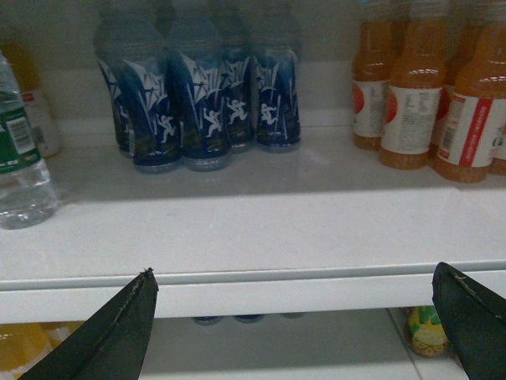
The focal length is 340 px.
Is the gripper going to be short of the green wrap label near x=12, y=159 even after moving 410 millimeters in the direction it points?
No
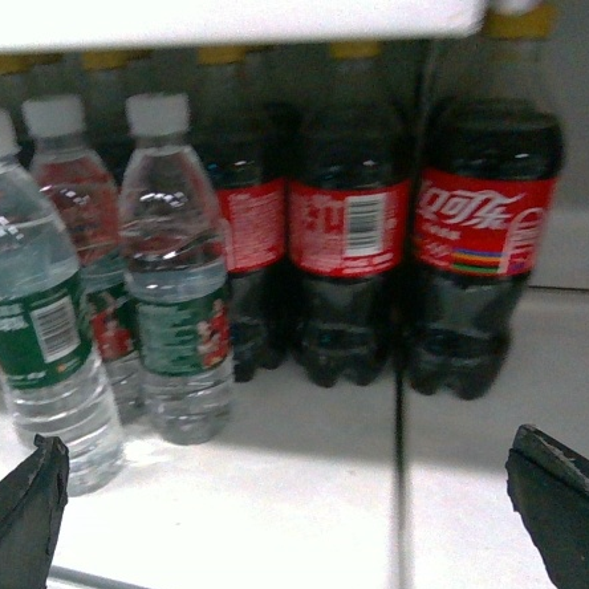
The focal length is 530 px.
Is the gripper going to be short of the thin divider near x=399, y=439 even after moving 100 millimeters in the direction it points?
Yes
